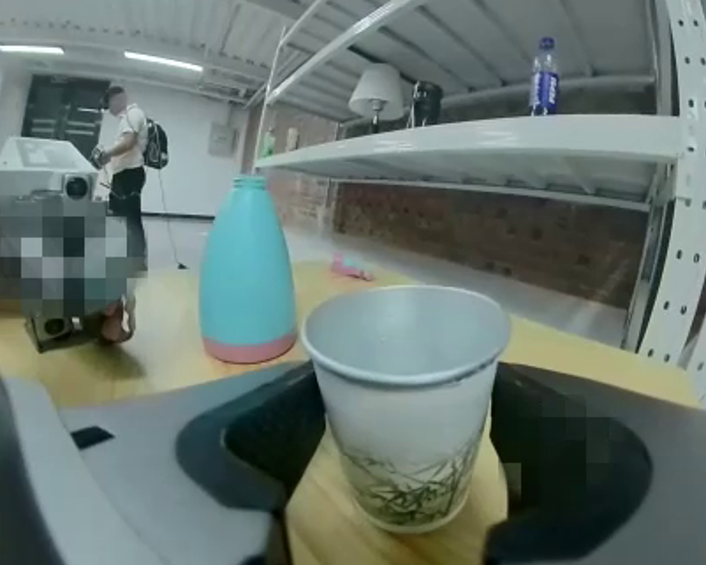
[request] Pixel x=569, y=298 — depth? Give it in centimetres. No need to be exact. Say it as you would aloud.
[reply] seventy-two centimetres
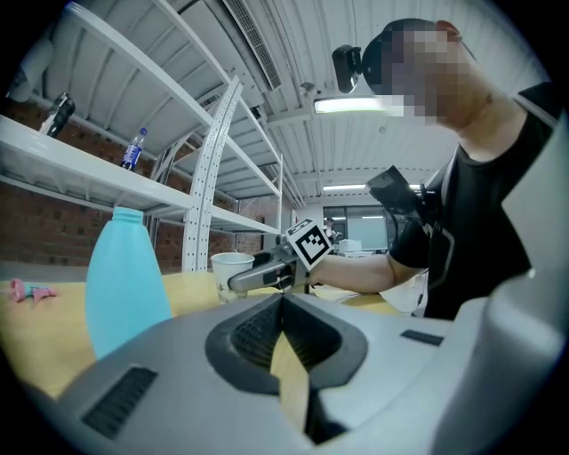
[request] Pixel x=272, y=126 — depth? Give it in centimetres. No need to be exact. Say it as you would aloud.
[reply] one hundred seventy-eight centimetres
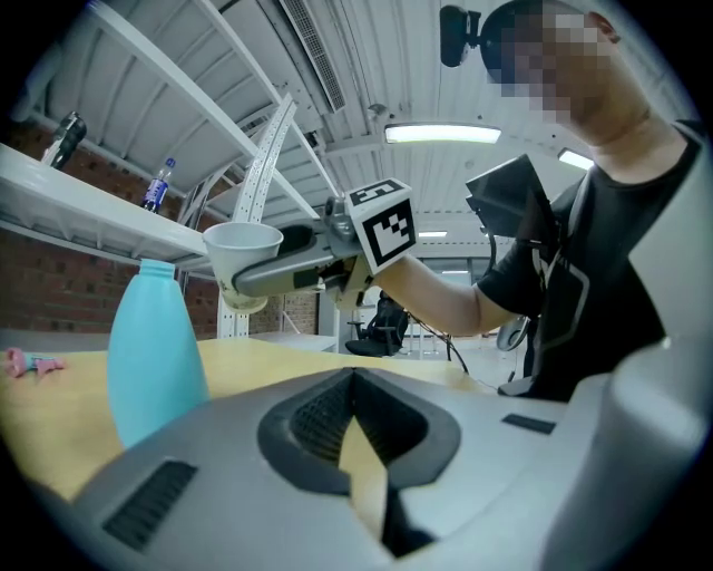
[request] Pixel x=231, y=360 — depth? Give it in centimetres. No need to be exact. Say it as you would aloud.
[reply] twenty-seven centimetres
